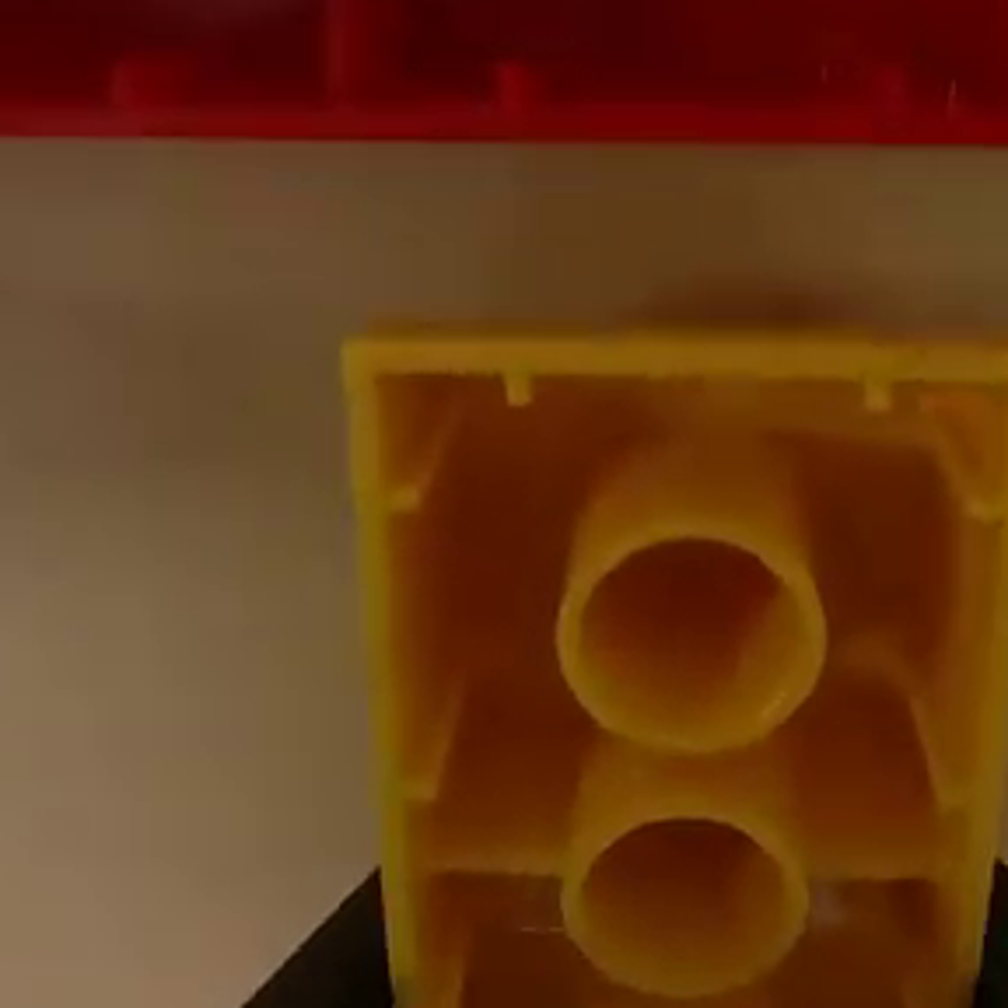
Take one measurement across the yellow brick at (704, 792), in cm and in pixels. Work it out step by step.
True span ≈ 3.2 cm
Endpoints: (383, 792), (1002, 792)
Span in pixels = 1002 - 383 = 619 px
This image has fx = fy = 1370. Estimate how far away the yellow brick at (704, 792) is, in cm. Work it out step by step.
Distance = focal length * true span / span in pixels = 1370 * 3.2 / 619 = 7.1 cm
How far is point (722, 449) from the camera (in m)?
0.073
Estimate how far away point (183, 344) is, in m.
0.089
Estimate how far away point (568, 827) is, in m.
0.074
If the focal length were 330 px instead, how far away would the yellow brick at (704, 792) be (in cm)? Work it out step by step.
Distance = focal length * true span / span in pixels = 330 * 3.2 / 619 = 1.7 cm
